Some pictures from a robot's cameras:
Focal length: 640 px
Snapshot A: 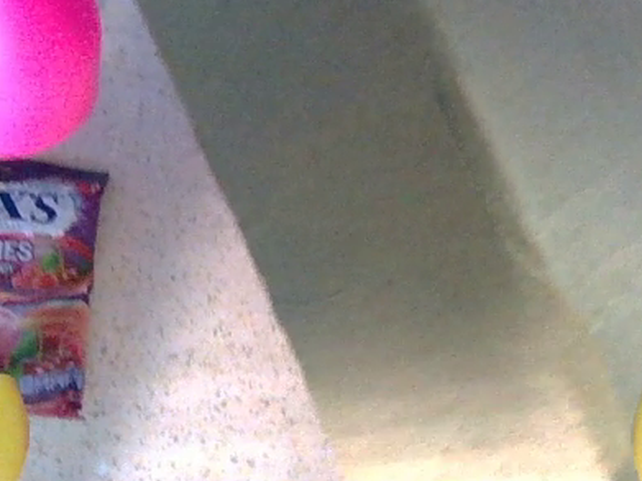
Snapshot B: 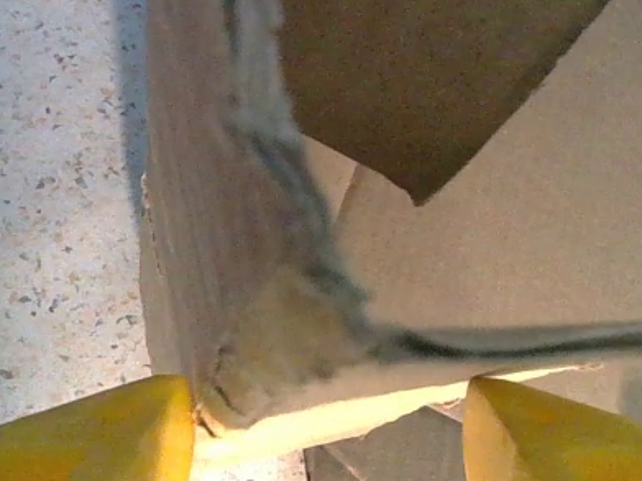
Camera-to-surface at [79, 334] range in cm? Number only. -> 19.1
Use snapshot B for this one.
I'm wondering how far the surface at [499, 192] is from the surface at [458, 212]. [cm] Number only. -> 2.4
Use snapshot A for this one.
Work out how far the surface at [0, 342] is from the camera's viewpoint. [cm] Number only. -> 36.9
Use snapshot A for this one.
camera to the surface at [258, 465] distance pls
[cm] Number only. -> 43.3
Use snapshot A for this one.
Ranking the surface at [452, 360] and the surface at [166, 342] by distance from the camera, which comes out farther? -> surface at [166, 342]
